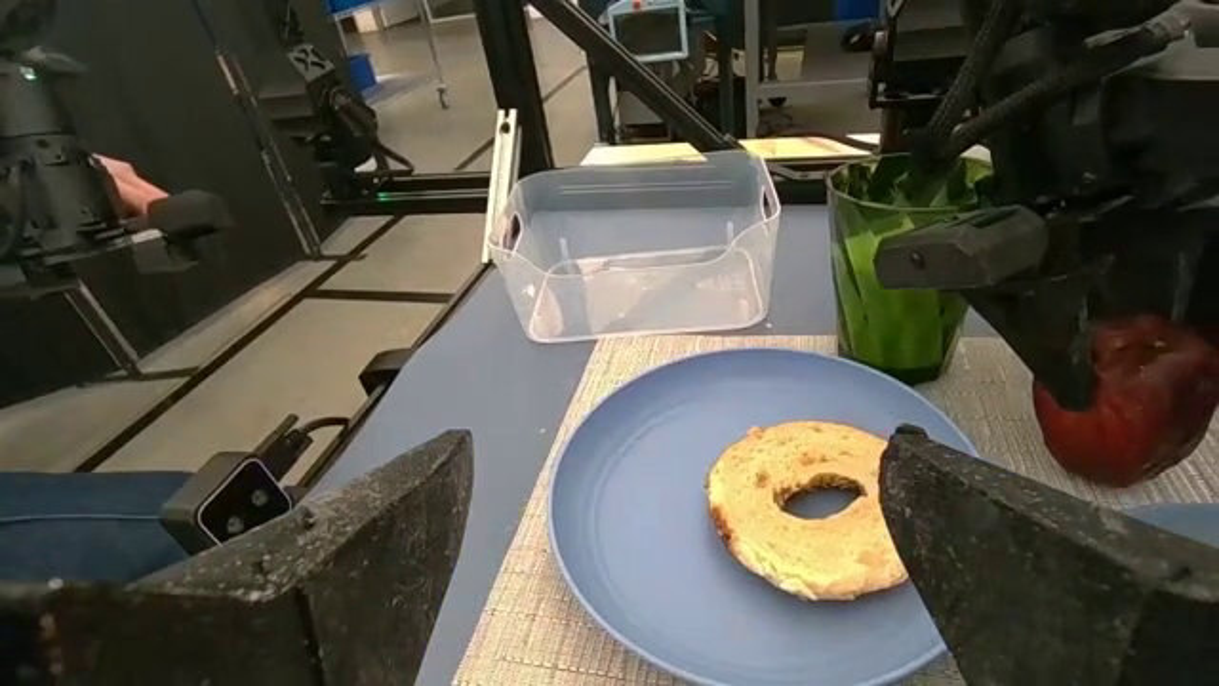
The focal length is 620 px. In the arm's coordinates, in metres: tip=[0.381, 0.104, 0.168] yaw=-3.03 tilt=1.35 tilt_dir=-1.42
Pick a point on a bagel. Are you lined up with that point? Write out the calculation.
Bagel: at (816, 505)
Where the gripper would land if it went straight down: below the image
Offset right in the image ≈ 0.056 m
Offset up in the image ≈ 0.112 m
Image right, in the arm's axes = (cos(yaw), sin(yaw)) = (cos(-3.03), sin(-3.03)) = (-0.994, -0.111)
Image up, in the arm's axes = (-sin(yaw), cos(yaw)) = (0.111, -0.994)
Move = offset right × image right + offset up × image up = 0.056 × (-0.994, -0.111) + 0.112 × (0.111, -0.994) = (-0.043, -0.118) m
Target = tip + move = (0.381, 0.104) + (-0.043, -0.118) = (0.338, -0.014) m
Length of the move = √((-0.043)² + (-0.118)²) = 0.126 m
Lined up (within 0.02 m)? 0.126 ≥ 0.02, so no
